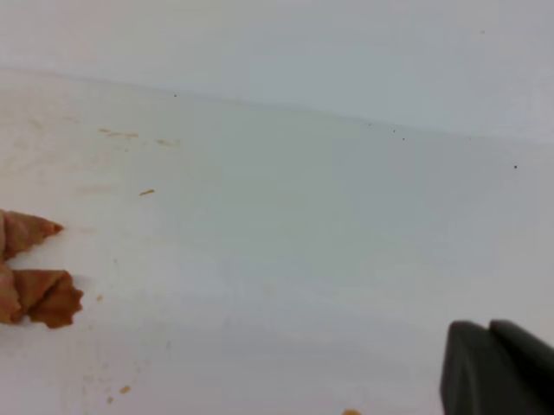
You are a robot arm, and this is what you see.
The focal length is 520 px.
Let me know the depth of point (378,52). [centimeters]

About 58.4 centimetres

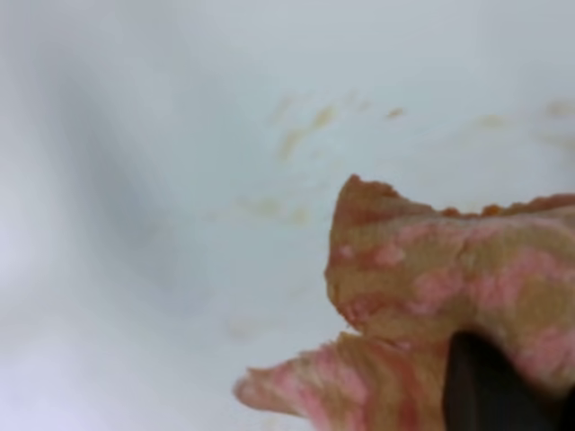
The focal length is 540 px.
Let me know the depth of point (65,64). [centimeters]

About 25.1 centimetres

